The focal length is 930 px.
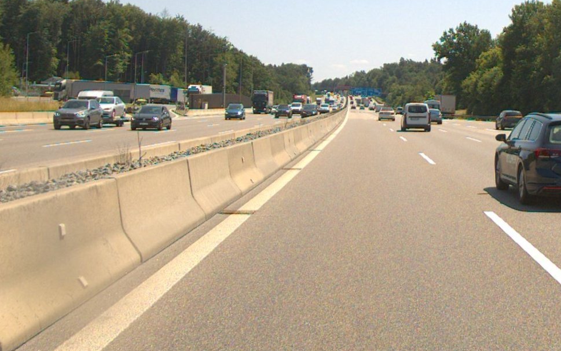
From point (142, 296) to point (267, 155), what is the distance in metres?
14.4

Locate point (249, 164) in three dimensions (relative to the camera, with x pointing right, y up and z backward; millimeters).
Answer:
(-592, 203, -18810)

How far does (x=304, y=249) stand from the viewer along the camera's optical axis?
10.4m

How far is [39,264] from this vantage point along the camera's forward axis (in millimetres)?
7051

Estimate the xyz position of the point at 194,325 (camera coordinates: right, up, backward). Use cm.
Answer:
(-61, -101, -690)

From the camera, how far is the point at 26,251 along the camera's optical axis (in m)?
6.93

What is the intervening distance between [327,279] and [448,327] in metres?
2.10

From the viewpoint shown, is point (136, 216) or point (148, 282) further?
point (136, 216)

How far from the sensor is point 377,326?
6.80 m

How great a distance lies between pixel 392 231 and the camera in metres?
11.8

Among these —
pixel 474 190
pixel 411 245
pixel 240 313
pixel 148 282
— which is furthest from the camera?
pixel 474 190

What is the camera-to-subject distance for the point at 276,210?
1415cm

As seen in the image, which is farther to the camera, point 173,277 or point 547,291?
point 173,277

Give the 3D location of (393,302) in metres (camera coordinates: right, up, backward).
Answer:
(0.91, -0.97, -7.55)

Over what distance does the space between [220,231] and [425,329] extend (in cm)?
567

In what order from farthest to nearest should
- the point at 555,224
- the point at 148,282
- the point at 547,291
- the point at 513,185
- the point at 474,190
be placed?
the point at 474,190, the point at 513,185, the point at 555,224, the point at 148,282, the point at 547,291

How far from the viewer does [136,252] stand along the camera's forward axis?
9300 millimetres

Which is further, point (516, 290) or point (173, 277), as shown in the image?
point (173, 277)

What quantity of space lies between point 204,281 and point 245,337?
2182mm

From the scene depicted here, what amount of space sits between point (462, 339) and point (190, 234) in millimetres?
5749

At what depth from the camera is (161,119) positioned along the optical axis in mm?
58174

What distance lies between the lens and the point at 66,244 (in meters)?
7.67

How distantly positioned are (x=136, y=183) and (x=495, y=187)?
9.81 meters
